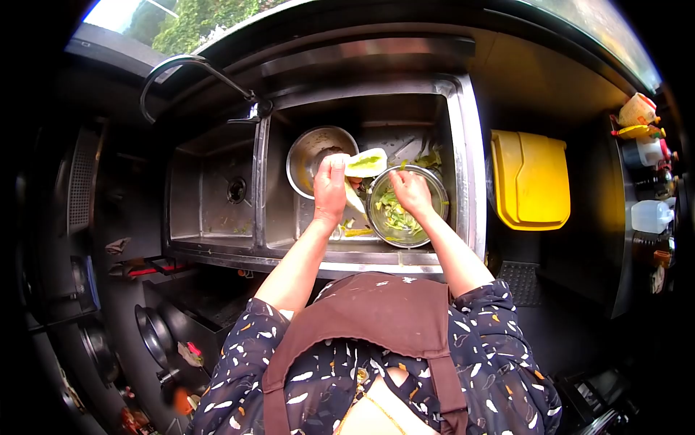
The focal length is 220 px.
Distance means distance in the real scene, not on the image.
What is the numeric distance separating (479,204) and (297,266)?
0.421 metres

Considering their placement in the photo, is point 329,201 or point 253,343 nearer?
point 253,343

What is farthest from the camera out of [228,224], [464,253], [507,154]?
[228,224]

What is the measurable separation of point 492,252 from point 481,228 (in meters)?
0.669

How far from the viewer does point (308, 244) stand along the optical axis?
35.4 centimetres

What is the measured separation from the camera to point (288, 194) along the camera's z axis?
72.7cm

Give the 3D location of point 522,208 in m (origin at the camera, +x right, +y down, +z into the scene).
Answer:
(0.619, -0.077, 0.634)

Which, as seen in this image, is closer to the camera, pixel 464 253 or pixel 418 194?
pixel 464 253

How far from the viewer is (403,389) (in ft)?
0.531

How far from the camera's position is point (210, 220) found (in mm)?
911

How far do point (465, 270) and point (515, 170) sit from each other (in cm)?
58.1

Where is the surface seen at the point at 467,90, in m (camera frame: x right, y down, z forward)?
(0.302, -0.365, 0.444)

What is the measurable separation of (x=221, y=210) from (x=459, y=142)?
3.140 ft

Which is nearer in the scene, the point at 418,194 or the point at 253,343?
the point at 253,343

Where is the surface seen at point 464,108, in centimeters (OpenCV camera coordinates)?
(28.4, -30.8, 45.4)

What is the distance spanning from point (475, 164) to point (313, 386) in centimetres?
53.6

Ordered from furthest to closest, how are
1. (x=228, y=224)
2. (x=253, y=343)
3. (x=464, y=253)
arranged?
(x=228, y=224) → (x=464, y=253) → (x=253, y=343)

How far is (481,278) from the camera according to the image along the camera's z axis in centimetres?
31.0

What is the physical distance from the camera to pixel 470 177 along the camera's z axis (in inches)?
18.40

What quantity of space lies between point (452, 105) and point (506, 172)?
1.196 feet

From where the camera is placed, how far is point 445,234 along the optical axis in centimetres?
37.4

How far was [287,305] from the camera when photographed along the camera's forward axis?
1.077 ft

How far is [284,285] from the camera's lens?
1.076 ft
